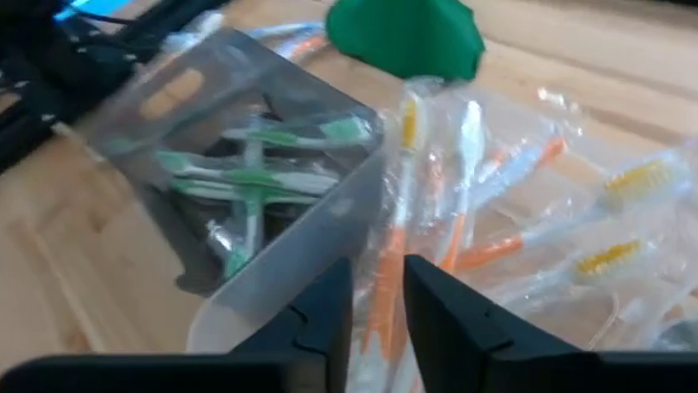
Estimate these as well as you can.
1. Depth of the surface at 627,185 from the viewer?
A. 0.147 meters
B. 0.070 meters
A
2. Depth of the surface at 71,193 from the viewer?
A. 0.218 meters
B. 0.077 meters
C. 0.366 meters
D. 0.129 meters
C
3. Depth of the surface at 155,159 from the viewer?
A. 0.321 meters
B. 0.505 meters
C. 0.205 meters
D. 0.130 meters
A
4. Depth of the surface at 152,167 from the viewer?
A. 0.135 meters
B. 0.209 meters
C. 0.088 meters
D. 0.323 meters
D
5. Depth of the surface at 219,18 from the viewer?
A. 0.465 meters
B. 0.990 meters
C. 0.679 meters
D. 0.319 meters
A
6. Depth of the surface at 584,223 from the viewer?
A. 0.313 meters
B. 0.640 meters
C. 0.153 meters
C
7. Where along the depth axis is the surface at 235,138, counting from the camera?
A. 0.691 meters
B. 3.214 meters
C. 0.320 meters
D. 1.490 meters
C
